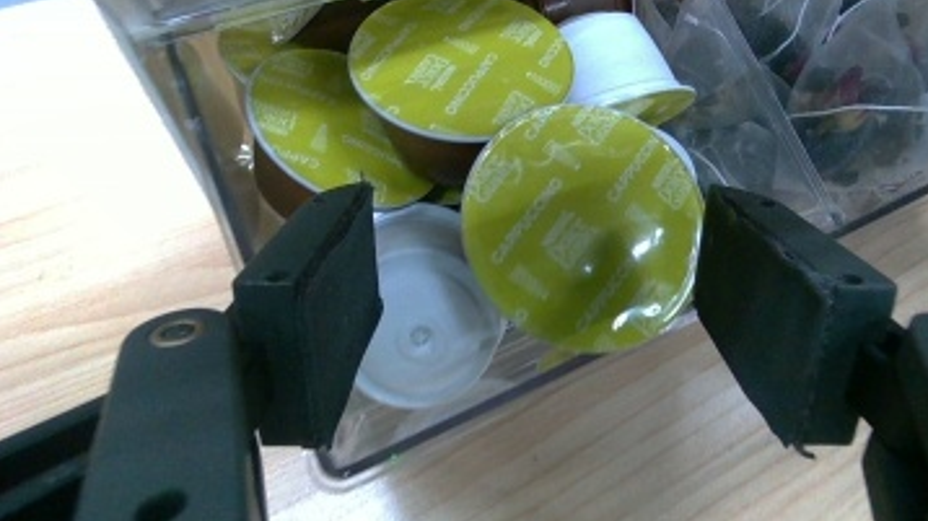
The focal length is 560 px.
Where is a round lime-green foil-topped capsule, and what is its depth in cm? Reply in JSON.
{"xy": [581, 208], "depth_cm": 11.6}
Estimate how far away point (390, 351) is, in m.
0.120
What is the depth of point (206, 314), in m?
0.074
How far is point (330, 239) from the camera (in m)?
0.085
